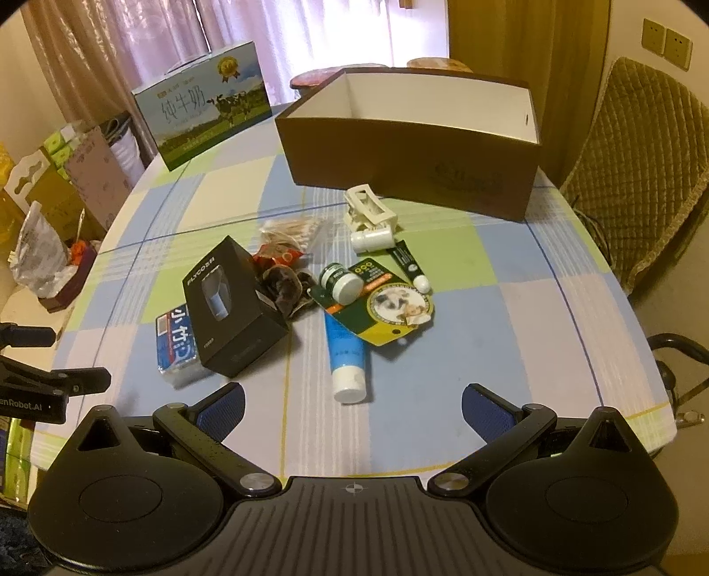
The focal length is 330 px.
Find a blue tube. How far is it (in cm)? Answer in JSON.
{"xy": [345, 348], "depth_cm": 29.0}
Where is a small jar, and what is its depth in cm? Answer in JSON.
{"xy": [343, 285], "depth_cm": 31.1}
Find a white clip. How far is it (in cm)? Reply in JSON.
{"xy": [365, 212], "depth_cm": 39.2}
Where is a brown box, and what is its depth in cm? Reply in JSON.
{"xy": [451, 138], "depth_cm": 32.7}
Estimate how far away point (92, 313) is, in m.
0.403
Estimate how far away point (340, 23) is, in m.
1.065
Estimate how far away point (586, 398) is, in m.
0.246
